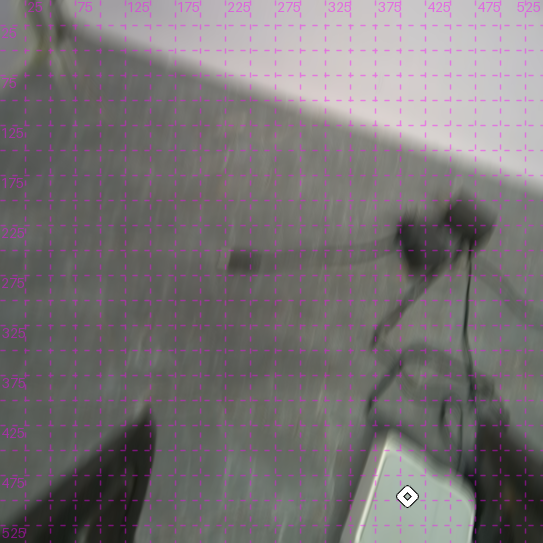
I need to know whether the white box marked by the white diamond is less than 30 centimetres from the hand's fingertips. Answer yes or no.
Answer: yes
